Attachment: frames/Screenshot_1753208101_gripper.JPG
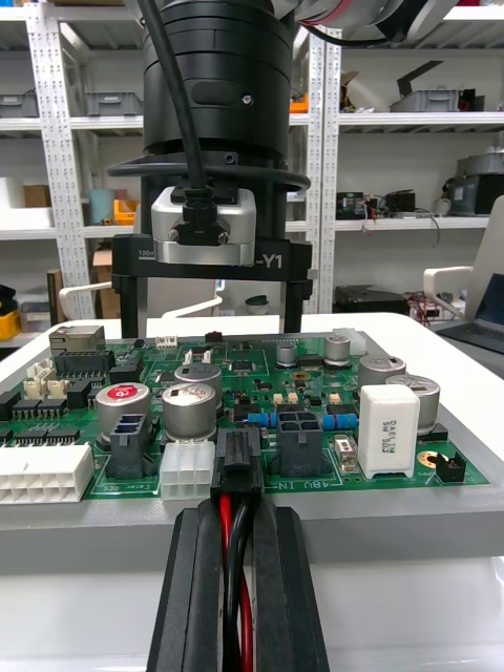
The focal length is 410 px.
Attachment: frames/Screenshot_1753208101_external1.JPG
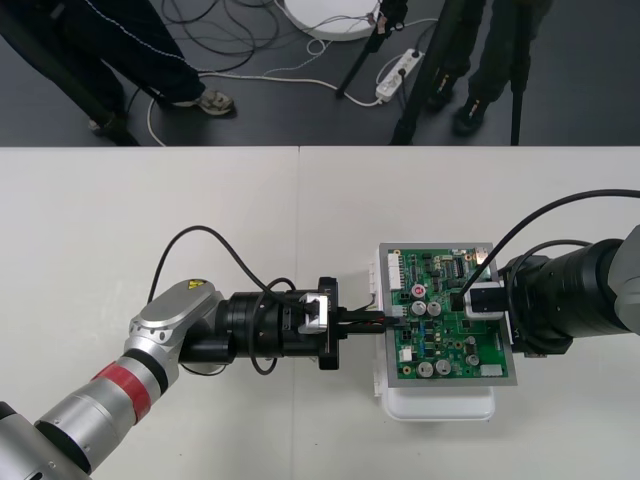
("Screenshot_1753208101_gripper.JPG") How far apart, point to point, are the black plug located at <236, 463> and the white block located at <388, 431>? approx. 4 centimetres
